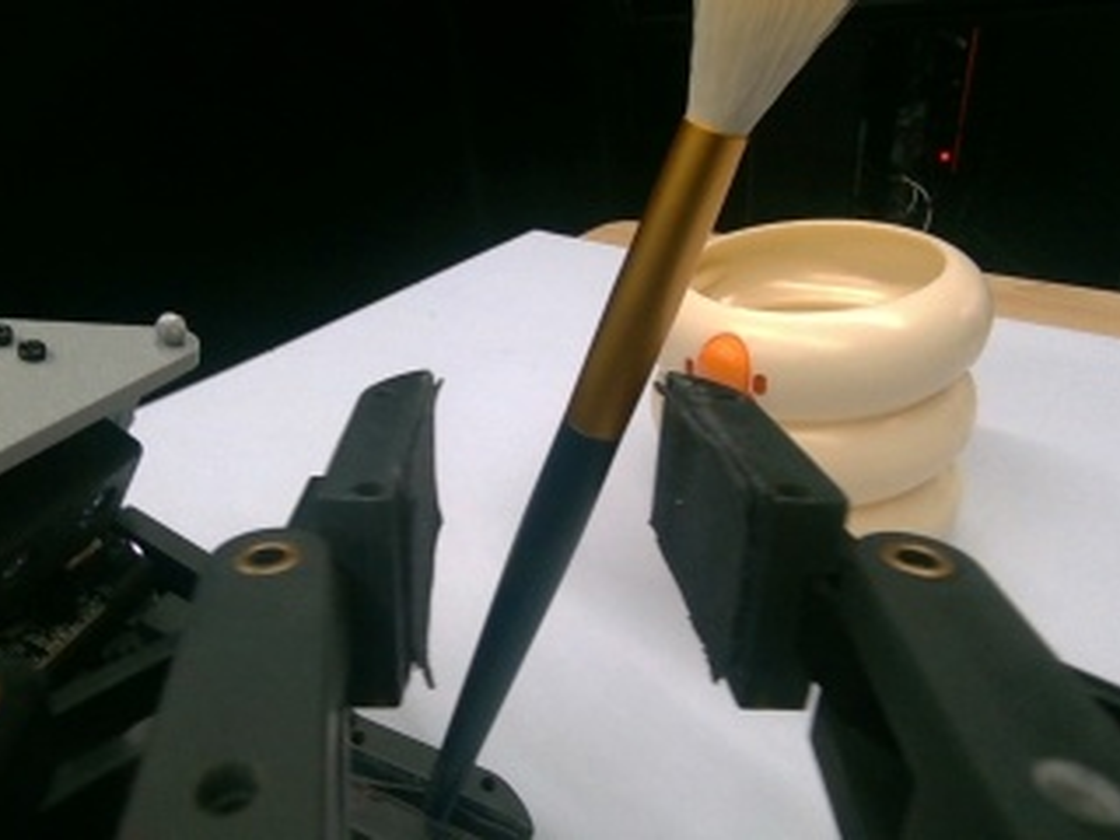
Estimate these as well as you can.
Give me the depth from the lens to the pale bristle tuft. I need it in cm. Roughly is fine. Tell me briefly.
7 cm or so.
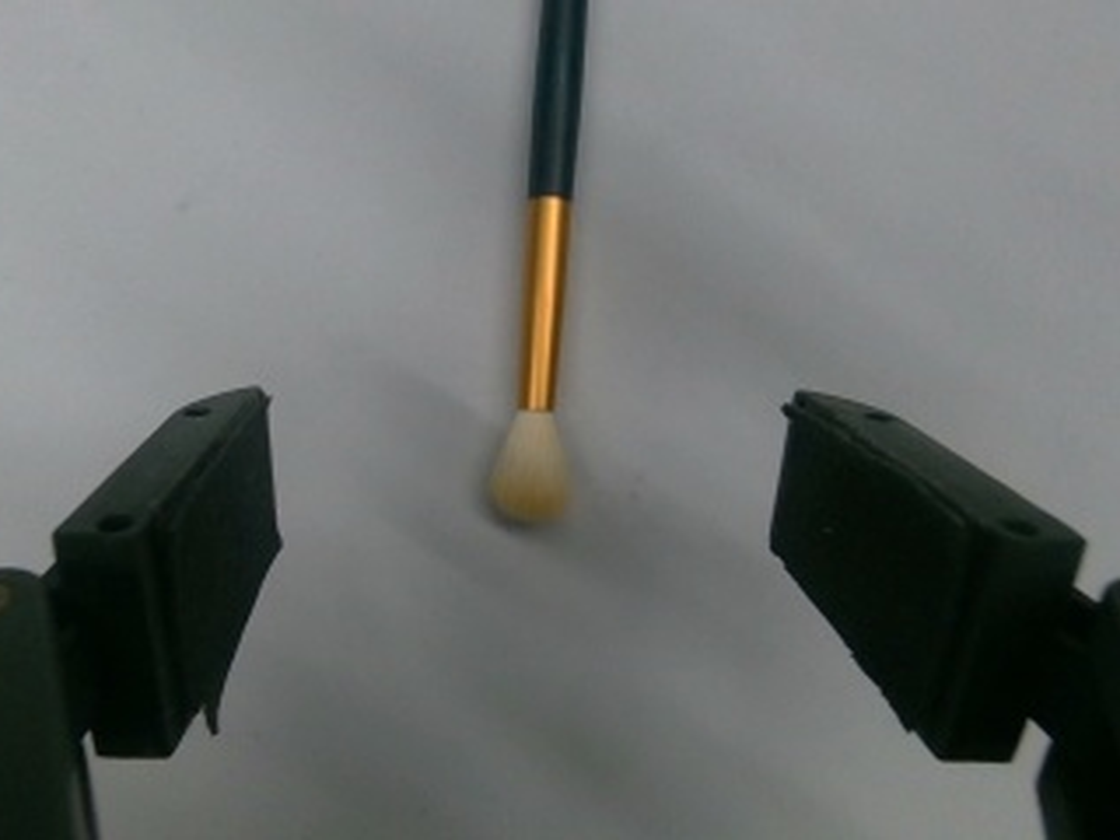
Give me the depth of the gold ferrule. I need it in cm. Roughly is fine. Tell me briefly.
13 cm or so.
